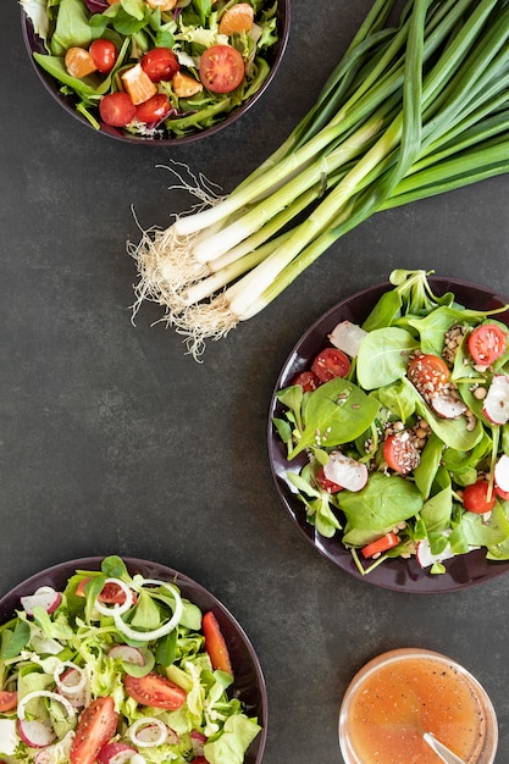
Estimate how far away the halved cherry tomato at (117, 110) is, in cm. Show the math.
Endpoints: (98, 110), (136, 110)
True span ≈ 2.4 cm
Apparent span = 136 − 98 = 38 px
Focal length ≈ 1380 px
Depth = focal length × true span ÷ apparent span = 1380 × 2.4 ÷ 38 = 87.2 cm
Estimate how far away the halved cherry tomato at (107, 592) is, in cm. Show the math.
Endpoints: (79, 584), (136, 602)
True span ≈ 4.0 cm
Apparent span = √((136 − 79)² + (602 − 584)²) = 60 px
Depth = focal length × true span ÷ apparent span = 1380 × 4.0 ÷ 60 = 92.0 cm
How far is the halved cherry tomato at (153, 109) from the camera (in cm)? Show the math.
Endpoints: (138, 120), (169, 100)
True span ≈ 2.4 cm
Apparent span = √((169 − 138)² + (120 − 100)²) = 37 px
Depth = focal length × true span ÷ apparent span = 1380 × 2.4 ÷ 37 = 89.5 cm
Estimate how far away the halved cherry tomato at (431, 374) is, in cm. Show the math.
Endpoints: (406, 374), (450, 374)
True span ≈ 2.9 cm
Apparent span = 450 − 406 = 44 px
Depth = focal length × true span ÷ apparent span = 1380 × 2.9 ÷ 44 = 91.0 cm
